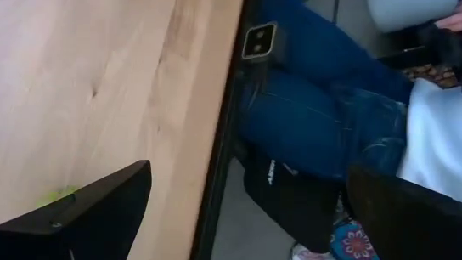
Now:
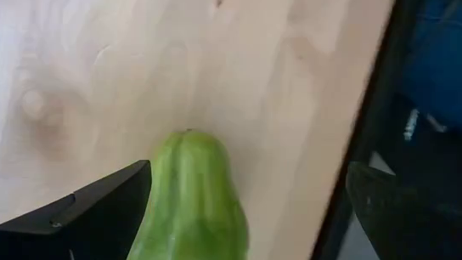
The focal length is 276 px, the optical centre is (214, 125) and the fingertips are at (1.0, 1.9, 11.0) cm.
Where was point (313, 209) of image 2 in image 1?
[180, 244]
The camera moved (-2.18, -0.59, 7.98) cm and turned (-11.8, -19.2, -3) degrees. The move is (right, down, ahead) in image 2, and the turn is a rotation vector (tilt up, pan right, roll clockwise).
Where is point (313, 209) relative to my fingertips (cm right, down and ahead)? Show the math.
Same point in image 1: (180, 244)
Lens distortion: small
Corrected for the turn = (180, 244) rotated by (11.8, 19.2, 3) degrees = (269, 182)
Disparity in x = 269 - 313 = -44 px
Pixels from centre = 269 - 214 = 55 px
Depth = (focal length · move right - pixels from centre · move ahead) / disparity = (276 · (-2.18) - 55 · 7.98) / (-44) = (-601.68 - 438.9) / (-44) = -1040.58 / (-44) = 23.6 cm
Right of the camera = (x - centre x) · depth / focal length = (313 - 214) · 23.6 / 276 = 8.5 cm
Down from the camera = (y - centre y) · depth / focal length = (209 - 125) · 23.6 / 276 = 7.2 cm
From the fingertips = (right, down, depth) - fingertips = (8.5, 7.2, 23.6) - (1.0, 1.9, 11.0) = (7.5, 5.3, 12.6) cm
If I closed now, would that point be between the fingertips? no
